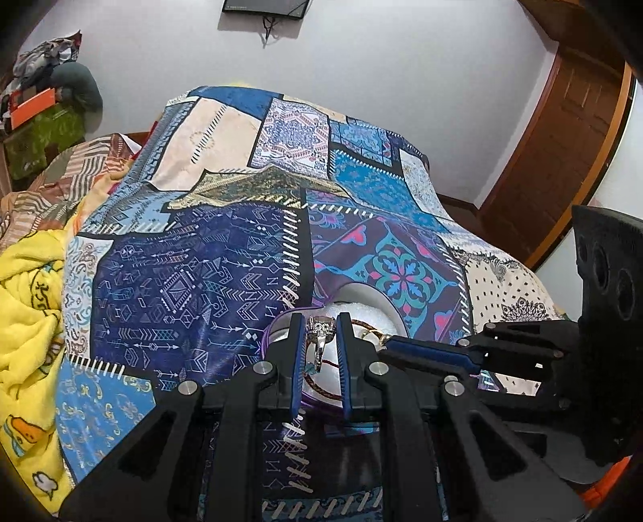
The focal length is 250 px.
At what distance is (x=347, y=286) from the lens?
0.631 ft

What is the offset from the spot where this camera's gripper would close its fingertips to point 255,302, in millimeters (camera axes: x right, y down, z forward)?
(-48, -3, 41)

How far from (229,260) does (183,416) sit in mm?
149

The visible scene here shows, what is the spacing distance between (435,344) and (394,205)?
418 mm

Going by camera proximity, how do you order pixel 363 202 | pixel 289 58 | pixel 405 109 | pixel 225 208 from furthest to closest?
pixel 405 109, pixel 289 58, pixel 363 202, pixel 225 208

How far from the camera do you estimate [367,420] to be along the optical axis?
0.07 m

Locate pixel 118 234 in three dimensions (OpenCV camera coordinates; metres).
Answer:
(-0.225, -0.027, 0.202)

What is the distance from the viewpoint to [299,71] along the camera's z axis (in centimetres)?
102.5

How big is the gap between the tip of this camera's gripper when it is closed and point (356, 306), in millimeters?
54

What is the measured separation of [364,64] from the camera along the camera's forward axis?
3.384 feet

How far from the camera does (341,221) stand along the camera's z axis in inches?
10.37

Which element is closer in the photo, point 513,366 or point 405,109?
point 513,366

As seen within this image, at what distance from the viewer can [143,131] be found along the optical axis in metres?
1.01

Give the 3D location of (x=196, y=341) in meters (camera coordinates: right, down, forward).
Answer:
(-0.083, 0.055, 0.142)

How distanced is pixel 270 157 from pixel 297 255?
33.8cm

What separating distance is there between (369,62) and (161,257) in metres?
1.43

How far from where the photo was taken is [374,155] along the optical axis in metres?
0.62

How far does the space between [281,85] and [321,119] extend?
751 mm

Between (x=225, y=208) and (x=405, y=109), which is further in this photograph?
(x=405, y=109)

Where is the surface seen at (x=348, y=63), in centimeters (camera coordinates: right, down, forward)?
(14.1, -105.8, 102.4)

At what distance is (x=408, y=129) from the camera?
1.39 meters

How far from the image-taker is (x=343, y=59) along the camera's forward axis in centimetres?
100.0

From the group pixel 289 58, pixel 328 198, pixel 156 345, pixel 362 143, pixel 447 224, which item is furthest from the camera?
pixel 289 58

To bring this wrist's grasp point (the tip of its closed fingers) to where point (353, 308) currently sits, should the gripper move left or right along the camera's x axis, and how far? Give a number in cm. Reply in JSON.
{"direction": "right", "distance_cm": 2.3}

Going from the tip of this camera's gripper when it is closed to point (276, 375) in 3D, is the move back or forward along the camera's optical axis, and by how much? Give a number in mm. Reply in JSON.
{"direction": "back", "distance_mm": 54}

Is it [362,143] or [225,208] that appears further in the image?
[362,143]

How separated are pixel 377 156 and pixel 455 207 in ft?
5.63
